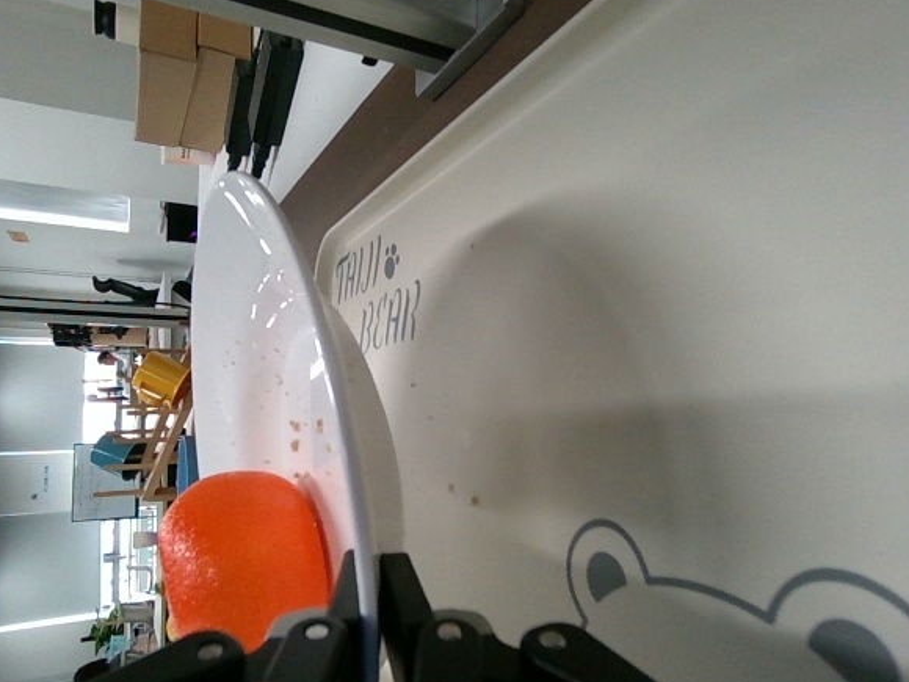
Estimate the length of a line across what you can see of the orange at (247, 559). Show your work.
True size ≈ 5.6 cm
Opposite edges: (163, 578), (321, 544)
Apparent size = √((321 − 163)² + (578 − 544)²) = 162 px
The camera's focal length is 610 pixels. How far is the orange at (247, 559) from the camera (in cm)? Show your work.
Depth = focal length × true size / apparent size = 610 × 5.6 / 162 = 21.1 cm
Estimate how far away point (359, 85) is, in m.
0.411
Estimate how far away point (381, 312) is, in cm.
34.5
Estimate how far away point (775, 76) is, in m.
0.139
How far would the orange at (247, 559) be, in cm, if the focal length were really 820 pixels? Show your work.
Depth = focal length × true size / apparent size = 820 × 5.6 / 162 = 28.3 cm
